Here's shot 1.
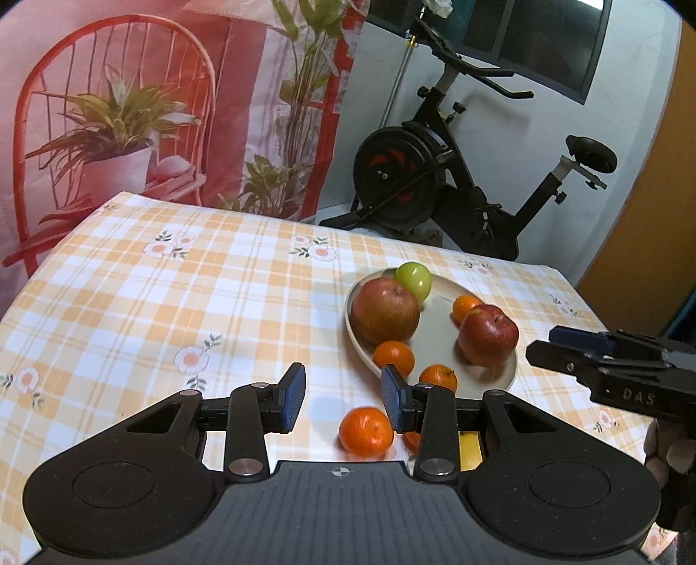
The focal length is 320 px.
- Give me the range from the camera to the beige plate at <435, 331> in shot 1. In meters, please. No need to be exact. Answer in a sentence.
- The beige plate at <435, 331> in shot 1 is at a depth of 0.35 m.
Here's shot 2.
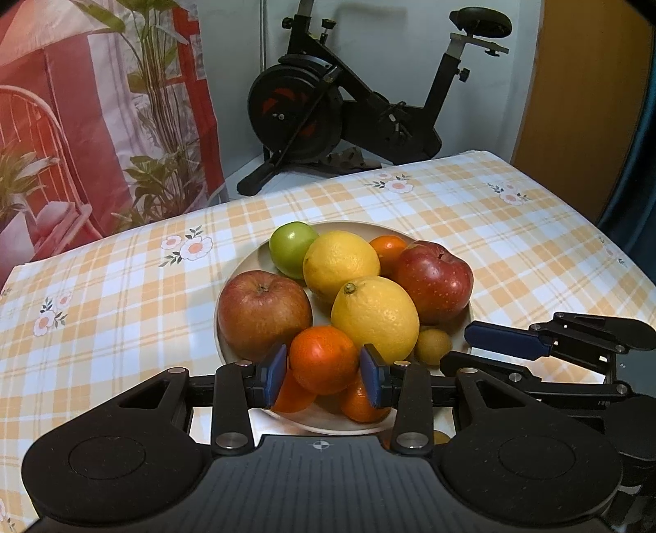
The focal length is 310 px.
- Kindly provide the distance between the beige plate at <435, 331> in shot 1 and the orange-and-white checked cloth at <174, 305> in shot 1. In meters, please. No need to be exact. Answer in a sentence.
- Measured point to point, the beige plate at <435, 331> in shot 1 and the orange-and-white checked cloth at <174, 305> in shot 1 are 0.28 m apart.
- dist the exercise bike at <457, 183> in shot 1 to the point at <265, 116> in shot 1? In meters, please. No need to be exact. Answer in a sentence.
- The exercise bike at <457, 183> in shot 1 and the point at <265, 116> in shot 1 sit about 0.83 m from each other.
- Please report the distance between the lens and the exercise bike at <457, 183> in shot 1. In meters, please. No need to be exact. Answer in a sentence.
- The estimated depth of the exercise bike at <457, 183> in shot 1 from the camera is 1.20 m.
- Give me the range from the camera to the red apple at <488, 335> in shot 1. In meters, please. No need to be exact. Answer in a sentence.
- As far as I can tell, the red apple at <488, 335> in shot 1 is 0.29 m from the camera.
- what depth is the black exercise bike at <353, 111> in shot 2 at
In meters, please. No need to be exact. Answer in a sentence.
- The estimated depth of the black exercise bike at <353, 111> in shot 2 from the camera is 1.08 m.
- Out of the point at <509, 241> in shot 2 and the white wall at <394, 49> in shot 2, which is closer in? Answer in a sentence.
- Of the point at <509, 241> in shot 2 and the white wall at <394, 49> in shot 2, the camera is closer to the point at <509, 241> in shot 2.
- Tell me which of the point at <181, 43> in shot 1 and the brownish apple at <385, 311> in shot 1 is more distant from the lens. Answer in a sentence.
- In terms of distance to the camera, between the point at <181, 43> in shot 1 and the brownish apple at <385, 311> in shot 1 the larger belongs to the point at <181, 43> in shot 1.
